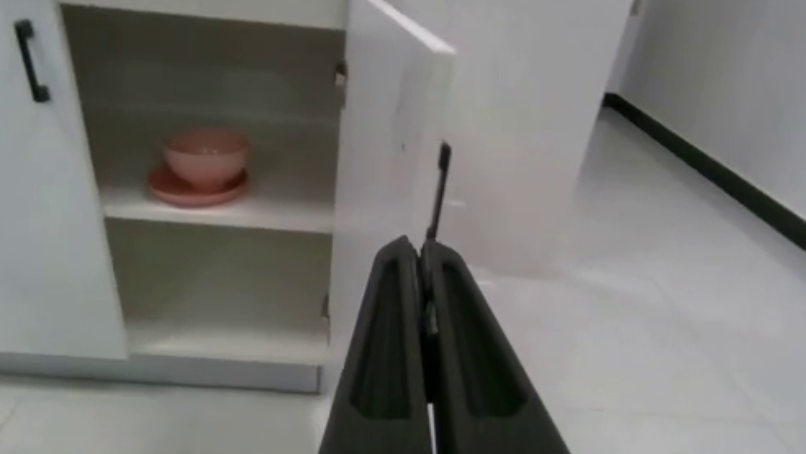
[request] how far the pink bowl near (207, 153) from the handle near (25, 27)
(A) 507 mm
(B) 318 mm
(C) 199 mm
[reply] B
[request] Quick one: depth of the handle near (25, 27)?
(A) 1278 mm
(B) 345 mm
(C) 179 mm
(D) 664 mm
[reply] D
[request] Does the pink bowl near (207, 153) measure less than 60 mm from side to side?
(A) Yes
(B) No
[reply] B
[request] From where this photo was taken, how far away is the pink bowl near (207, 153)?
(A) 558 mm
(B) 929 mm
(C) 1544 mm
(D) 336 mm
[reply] B
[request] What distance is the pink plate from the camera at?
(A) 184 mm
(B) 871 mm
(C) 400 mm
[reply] B
